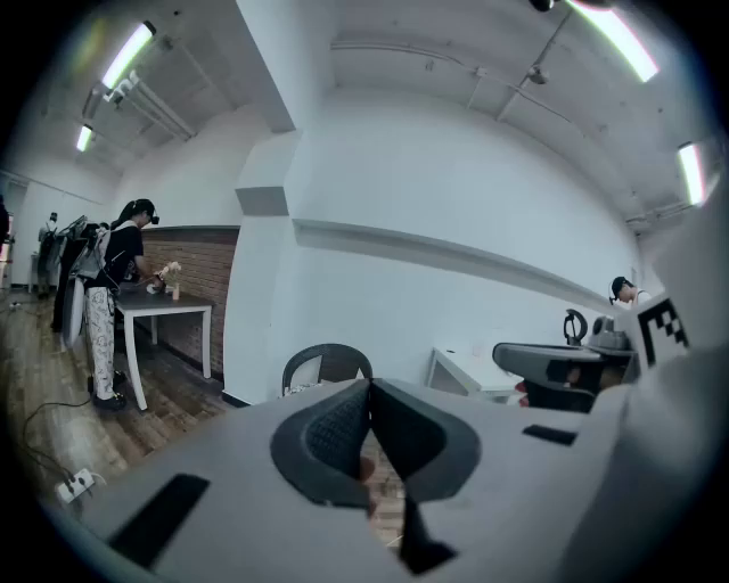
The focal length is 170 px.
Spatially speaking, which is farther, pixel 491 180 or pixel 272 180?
pixel 491 180

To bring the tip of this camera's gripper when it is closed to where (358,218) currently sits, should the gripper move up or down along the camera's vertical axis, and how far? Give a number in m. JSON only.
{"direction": "up", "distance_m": 0.531}

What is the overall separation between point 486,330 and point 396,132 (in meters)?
1.723

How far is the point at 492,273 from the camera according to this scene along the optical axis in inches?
46.33

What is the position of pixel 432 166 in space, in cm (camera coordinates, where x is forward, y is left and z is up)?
(105.3, -48.0, 92.0)

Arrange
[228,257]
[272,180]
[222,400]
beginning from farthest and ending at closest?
[228,257] → [222,400] → [272,180]

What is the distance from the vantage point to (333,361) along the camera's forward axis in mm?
1122

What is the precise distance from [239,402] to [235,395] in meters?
0.064

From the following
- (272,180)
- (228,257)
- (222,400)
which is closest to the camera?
(272,180)

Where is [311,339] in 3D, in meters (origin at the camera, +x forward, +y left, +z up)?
(1.198, 0.403, -0.351)

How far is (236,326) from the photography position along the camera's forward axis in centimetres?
103.4

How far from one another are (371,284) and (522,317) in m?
1.308

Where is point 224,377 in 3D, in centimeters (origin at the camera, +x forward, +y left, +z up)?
(102.8, 109.9, -66.5)

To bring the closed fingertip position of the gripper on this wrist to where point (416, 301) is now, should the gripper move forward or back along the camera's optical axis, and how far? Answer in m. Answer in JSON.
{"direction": "forward", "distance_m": 1.078}

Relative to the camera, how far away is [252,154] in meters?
0.913

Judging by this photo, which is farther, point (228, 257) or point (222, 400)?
point (228, 257)

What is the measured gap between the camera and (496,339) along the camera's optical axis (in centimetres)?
115.8

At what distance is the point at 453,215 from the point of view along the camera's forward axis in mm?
1039

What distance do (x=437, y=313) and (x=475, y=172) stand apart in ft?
3.750

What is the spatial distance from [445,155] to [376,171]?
22.91 inches

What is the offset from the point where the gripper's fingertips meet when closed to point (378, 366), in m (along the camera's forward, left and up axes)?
(1.070, -0.078, -0.483)

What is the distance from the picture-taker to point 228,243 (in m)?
1.277

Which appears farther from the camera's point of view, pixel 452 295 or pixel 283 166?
pixel 452 295

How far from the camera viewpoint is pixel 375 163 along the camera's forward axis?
3.488 ft

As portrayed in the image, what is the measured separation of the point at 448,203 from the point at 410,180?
304 millimetres

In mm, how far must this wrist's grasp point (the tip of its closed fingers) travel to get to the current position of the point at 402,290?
1112

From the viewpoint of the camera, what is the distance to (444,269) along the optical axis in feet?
3.902
